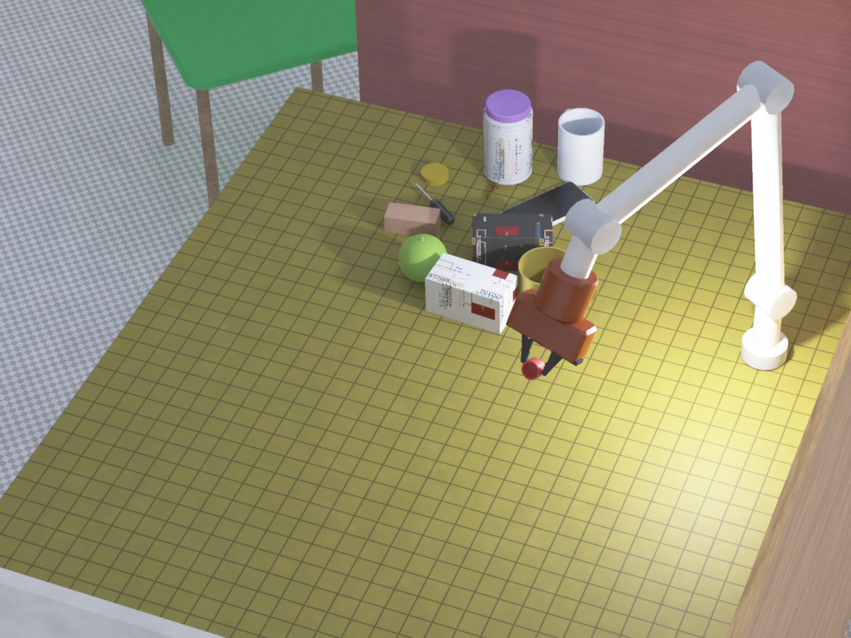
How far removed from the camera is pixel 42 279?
4.95m

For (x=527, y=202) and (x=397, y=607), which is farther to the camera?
(x=527, y=202)

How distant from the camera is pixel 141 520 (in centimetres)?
321.2

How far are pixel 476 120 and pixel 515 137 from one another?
1.896ft

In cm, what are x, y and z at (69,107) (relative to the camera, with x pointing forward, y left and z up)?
(540.2, 86.5, 51.4)

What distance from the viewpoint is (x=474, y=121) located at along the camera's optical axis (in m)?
4.24

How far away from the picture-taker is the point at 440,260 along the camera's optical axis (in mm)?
3502

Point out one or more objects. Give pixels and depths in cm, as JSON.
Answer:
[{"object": "cap", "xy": [435, 174], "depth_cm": 375.0}, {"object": "block", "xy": [412, 220], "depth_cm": 363.5}]

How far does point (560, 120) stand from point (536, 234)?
0.26 meters

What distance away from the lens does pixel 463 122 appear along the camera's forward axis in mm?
4253

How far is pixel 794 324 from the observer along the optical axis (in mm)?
3481

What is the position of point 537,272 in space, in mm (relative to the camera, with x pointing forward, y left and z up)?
(3540, -178, 74)

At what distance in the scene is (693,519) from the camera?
3.19 metres

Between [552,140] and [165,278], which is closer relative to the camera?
[165,278]

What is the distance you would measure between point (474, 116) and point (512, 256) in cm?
72.8

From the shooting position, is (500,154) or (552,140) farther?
(552,140)

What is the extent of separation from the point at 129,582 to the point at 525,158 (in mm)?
1041

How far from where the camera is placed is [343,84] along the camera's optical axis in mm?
5444
